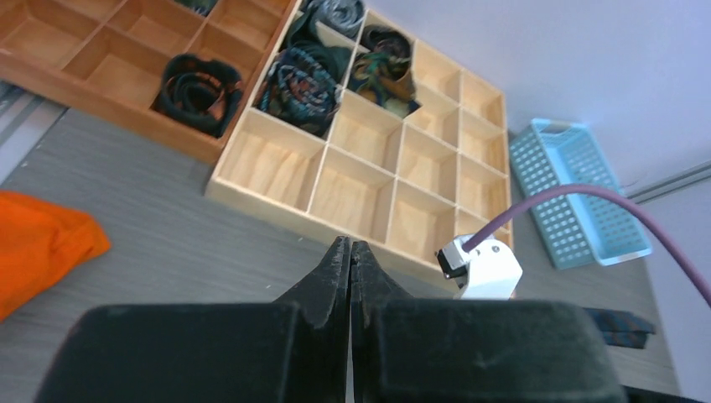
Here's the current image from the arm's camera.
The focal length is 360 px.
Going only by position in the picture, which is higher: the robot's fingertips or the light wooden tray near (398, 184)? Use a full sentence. In the picture, the light wooden tray near (398, 184) appears higher than the robot's fingertips.
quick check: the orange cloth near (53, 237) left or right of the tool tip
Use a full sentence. From the hand's current position, the orange cloth near (53, 237) is to the left.
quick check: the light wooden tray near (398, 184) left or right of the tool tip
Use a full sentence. From the hand's current position, the light wooden tray near (398, 184) is to the right.
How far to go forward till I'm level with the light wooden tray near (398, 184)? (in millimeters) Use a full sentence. Looking down the gripper's axis, the fingertips are behind the light wooden tray near (398, 184) by 272 millimeters.
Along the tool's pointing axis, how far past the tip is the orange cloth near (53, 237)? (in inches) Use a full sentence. In the pointing direction, the distance still to close between the jaws and the orange cloth near (53, 237) is 3.8 inches.
